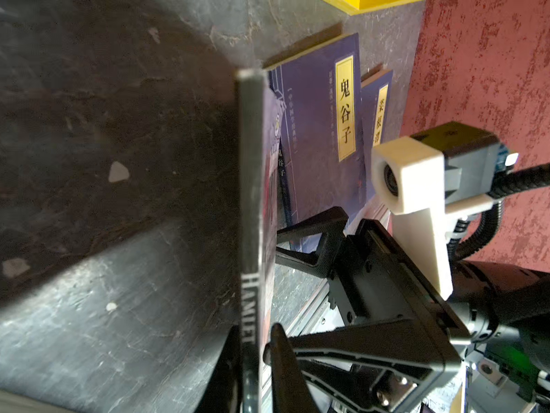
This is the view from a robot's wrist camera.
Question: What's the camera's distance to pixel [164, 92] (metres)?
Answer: 0.109 metres

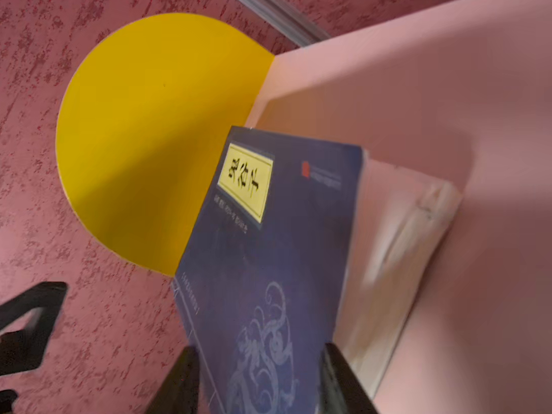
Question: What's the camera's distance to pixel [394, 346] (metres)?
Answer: 0.117 metres

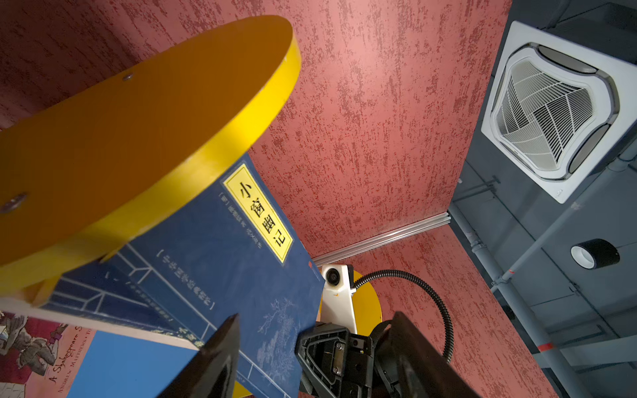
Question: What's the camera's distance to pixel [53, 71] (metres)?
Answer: 0.364 metres

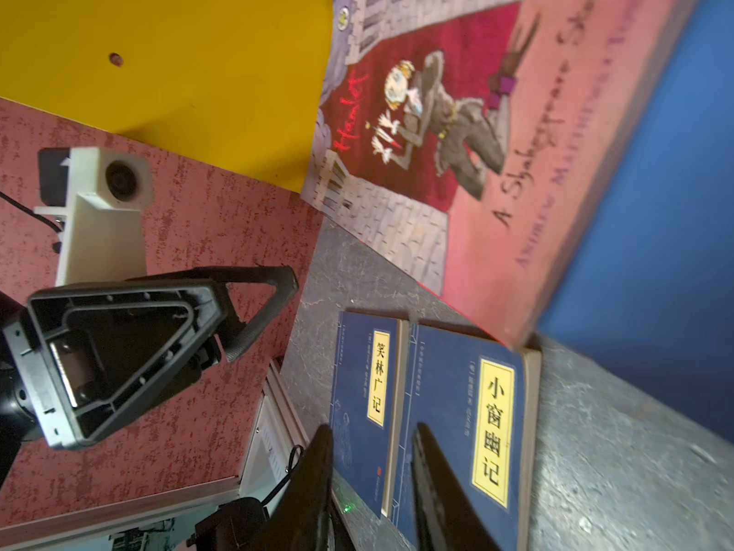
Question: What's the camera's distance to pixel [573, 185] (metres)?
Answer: 0.085 metres

